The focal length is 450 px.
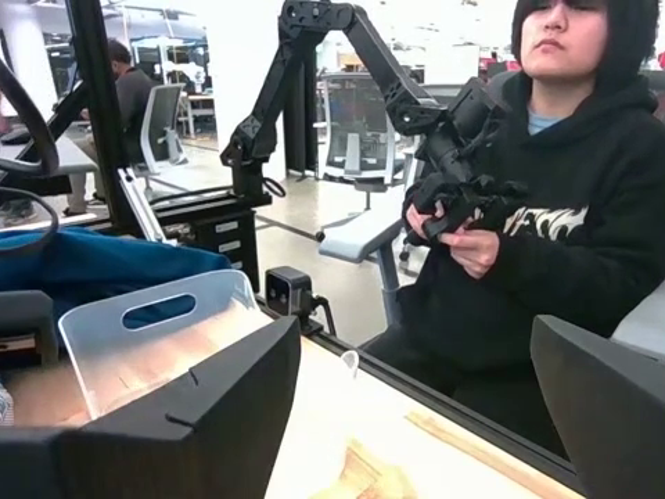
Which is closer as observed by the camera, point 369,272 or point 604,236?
point 604,236

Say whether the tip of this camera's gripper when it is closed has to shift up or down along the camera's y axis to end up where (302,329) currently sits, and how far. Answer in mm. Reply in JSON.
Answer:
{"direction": "down", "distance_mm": 61}

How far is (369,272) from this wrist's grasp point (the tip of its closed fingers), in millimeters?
2733

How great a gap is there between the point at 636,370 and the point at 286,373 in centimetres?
6.5

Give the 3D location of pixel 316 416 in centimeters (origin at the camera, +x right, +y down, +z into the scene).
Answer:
(-1.1, 12.6, 33.8)

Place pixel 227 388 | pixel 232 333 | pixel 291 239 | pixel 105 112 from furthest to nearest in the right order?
1. pixel 291 239
2. pixel 105 112
3. pixel 232 333
4. pixel 227 388

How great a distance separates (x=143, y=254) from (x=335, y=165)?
2774 mm

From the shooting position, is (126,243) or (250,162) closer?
(126,243)

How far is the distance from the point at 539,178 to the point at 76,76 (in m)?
0.729

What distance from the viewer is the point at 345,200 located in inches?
149.49

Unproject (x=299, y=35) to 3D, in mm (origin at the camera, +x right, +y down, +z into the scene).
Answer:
(-52, -355, 754)

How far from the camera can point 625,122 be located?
51.1cm

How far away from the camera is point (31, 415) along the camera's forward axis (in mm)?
357

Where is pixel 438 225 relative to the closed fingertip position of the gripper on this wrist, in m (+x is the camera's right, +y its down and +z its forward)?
(0.093, -0.046, 0.364)

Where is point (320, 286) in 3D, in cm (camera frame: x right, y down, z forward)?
(-6.2, 21.6, 265.4)

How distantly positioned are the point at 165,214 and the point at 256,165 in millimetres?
203

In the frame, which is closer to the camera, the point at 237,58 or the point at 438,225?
the point at 438,225

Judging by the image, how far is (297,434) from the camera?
322 mm

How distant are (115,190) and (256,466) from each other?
0.767m

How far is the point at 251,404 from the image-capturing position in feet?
0.254

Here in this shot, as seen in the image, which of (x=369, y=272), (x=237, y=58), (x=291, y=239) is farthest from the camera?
(x=237, y=58)

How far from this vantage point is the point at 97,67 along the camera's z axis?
69.6 centimetres

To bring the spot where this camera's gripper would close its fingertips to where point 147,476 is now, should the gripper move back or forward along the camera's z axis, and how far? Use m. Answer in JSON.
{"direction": "back", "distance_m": 0.057}

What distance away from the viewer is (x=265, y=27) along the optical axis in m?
3.947

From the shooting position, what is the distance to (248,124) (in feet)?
2.940

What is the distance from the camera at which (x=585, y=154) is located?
1.737 feet

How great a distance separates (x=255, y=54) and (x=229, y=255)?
3.588 metres
